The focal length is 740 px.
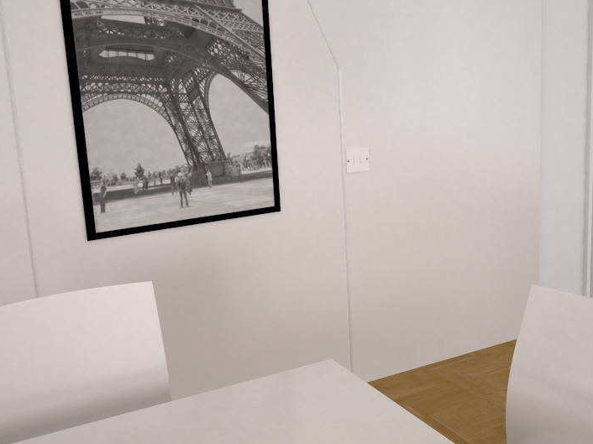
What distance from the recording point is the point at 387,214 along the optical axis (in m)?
3.38

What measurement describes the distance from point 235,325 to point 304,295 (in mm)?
332

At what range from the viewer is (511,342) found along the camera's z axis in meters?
3.83

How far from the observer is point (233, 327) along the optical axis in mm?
3132

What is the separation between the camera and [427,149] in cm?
341

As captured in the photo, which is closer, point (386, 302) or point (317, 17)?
point (317, 17)

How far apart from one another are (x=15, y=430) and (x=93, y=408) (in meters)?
0.19

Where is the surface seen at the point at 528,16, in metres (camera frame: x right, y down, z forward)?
(1.13, -1.00, 3.54)

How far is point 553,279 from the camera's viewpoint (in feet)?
13.6

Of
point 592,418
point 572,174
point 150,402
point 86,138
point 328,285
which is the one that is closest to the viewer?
point 592,418

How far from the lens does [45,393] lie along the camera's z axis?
193 centimetres

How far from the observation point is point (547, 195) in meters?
4.02

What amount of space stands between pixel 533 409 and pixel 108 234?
5.54 feet

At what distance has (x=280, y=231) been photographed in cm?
315

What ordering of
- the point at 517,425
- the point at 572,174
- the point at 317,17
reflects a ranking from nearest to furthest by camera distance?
the point at 517,425 < the point at 317,17 < the point at 572,174

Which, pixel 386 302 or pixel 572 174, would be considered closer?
pixel 386 302

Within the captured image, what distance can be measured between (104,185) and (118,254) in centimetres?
27

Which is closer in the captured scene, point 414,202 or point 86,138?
point 86,138

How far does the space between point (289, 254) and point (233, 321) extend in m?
0.36

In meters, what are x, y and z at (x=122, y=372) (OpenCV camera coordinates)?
(-0.46, 0.40, 2.00)

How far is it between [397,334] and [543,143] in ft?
4.43

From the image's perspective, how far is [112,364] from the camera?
2.00m

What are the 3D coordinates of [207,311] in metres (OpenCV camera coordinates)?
(-0.36, 0.37, 3.07)
